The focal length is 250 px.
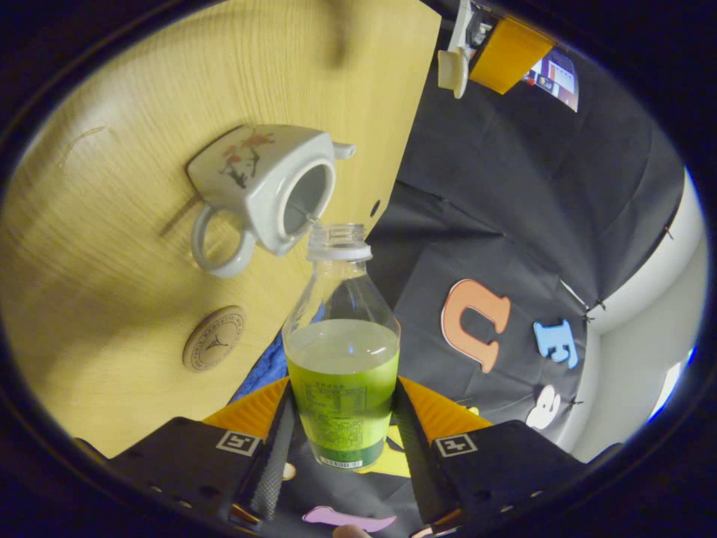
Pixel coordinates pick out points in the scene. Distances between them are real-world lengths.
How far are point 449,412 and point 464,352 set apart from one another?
674 millimetres

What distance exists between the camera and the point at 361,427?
0.099 metres

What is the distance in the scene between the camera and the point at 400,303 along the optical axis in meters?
0.700

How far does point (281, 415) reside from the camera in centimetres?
8.3

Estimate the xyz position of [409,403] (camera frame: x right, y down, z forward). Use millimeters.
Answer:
(25, 70, 98)

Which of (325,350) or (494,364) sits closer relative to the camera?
(325,350)

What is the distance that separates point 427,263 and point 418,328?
0.792 feet

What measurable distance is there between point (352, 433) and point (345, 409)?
0.022 metres

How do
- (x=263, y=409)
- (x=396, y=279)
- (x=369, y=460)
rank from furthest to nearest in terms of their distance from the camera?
(x=396, y=279) > (x=369, y=460) > (x=263, y=409)

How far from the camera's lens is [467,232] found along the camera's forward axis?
0.798 metres

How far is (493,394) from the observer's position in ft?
1.933

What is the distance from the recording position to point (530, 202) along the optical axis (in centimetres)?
69.1

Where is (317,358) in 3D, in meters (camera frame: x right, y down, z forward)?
(-0.017, 0.041, 0.094)

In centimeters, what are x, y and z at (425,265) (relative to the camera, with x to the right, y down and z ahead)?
(21.5, -1.6, 76.9)

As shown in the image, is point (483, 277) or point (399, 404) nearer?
point (399, 404)

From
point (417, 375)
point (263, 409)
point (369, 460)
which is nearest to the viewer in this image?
point (263, 409)

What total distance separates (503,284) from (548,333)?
0.380 meters

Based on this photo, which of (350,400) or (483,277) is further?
(483,277)

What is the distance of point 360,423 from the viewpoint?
98 mm

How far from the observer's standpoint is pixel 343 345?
0.311 ft

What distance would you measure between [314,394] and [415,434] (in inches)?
1.94

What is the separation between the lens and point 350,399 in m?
0.093

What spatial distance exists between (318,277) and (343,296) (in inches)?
0.58
